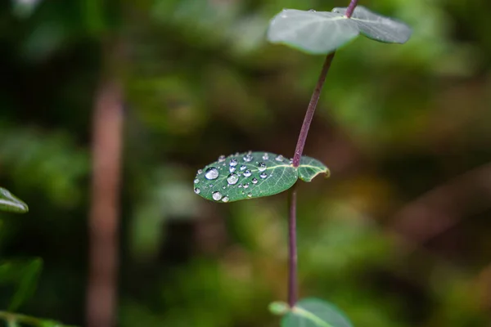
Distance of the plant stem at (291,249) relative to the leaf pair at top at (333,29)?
around 9.9 cm
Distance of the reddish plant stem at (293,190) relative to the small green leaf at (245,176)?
around 2.2 cm
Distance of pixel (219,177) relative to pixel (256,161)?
around 2.2 cm
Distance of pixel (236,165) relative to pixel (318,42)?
around 6.9 cm
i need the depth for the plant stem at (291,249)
around 30.2 cm
